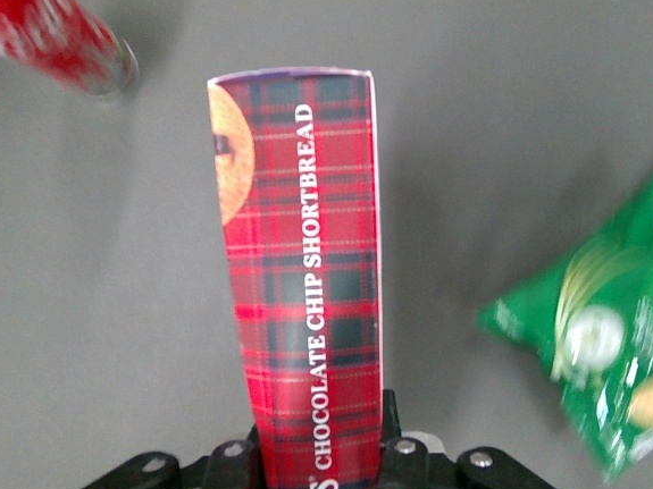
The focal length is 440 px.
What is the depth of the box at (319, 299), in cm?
11.6
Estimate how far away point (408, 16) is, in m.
0.324
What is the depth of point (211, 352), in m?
0.338
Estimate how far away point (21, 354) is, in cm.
33.1
